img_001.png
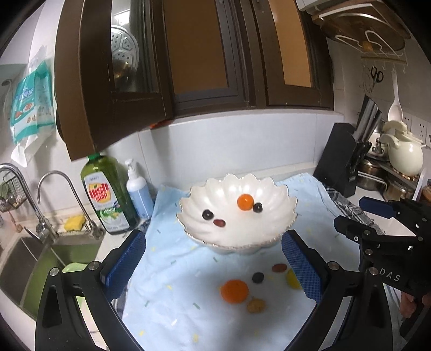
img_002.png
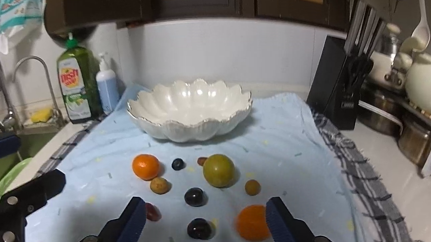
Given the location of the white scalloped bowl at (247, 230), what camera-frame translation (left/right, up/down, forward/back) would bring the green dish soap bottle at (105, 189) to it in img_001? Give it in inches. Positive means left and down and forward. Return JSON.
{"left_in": -13.9, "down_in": 3.9, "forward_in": 1.1}

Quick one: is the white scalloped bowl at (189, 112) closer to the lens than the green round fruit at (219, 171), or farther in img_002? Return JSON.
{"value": "farther"}

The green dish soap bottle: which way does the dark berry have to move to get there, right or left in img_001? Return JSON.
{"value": "left"}

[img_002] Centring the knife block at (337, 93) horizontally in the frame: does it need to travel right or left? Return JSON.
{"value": "left"}

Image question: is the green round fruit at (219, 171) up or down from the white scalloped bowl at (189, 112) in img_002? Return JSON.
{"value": "down"}

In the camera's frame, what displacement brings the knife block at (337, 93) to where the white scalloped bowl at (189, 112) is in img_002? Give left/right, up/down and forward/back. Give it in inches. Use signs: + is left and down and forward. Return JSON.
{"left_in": 14.3, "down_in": 1.7, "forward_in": 4.7}

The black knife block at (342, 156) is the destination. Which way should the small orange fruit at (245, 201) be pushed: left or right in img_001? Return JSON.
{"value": "right"}

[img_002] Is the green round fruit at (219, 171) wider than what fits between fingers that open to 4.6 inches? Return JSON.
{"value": false}

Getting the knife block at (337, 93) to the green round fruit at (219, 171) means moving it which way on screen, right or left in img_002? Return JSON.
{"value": "left"}

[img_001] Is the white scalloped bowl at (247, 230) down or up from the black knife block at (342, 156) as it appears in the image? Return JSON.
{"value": "down"}

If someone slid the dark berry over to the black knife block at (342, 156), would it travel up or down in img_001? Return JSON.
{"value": "up"}

